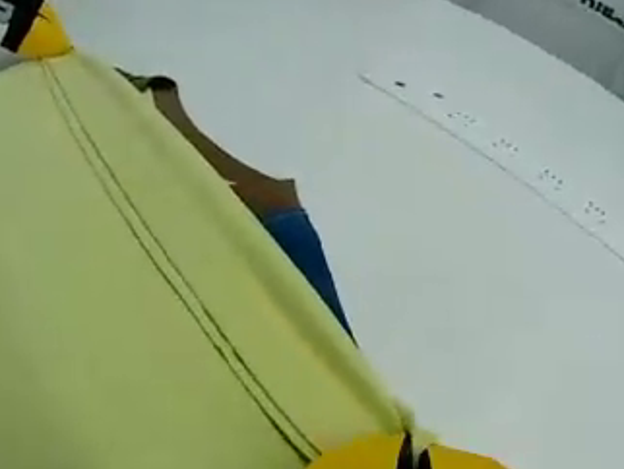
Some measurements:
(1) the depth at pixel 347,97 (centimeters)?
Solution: 27.4 centimeters
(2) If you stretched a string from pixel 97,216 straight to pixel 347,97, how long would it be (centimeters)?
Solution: 18.6 centimeters
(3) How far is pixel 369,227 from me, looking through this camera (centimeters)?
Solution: 18.0 centimeters
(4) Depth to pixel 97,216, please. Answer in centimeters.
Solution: 15.2 centimeters
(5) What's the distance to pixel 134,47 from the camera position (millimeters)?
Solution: 285 millimeters
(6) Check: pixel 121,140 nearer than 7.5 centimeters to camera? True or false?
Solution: false
